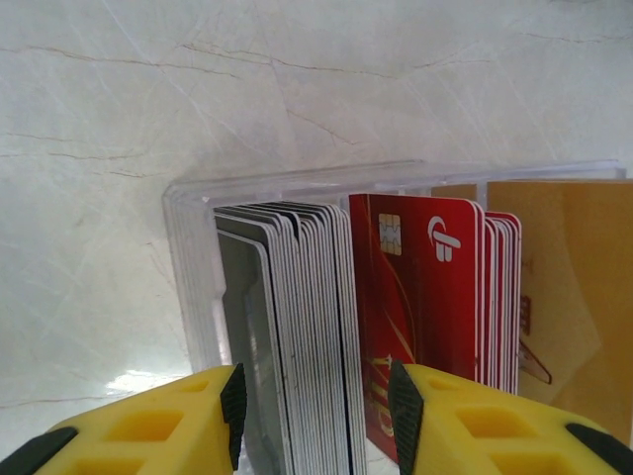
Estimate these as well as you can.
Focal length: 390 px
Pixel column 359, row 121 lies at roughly 6 in from the camera.
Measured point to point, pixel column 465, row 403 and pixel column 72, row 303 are 5 in apart.
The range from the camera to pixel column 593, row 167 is 6 in.
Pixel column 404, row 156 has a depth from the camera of 6 in.
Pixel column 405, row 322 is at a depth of 4 in.
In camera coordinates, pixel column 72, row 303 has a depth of 5 in.
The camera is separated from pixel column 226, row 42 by 5 in.
